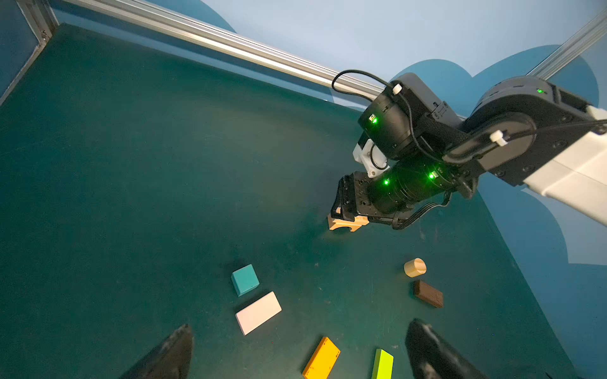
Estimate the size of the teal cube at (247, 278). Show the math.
True size ≈ 3.2 cm
Edges: (234, 285), (255, 275)
Apparent size = √((255 − 234)² + (285 − 275)²) = 23 px
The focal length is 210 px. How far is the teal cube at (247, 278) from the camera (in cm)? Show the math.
Depth = focal length × true size / apparent size = 210 × 3.2 / 23 = 29.2 cm
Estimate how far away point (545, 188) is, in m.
0.194
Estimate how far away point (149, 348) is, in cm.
25.4
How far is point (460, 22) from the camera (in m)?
0.502
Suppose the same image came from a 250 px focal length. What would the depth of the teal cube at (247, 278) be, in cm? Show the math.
Depth = focal length × true size / apparent size = 250 × 3.2 / 23 = 34.8 cm
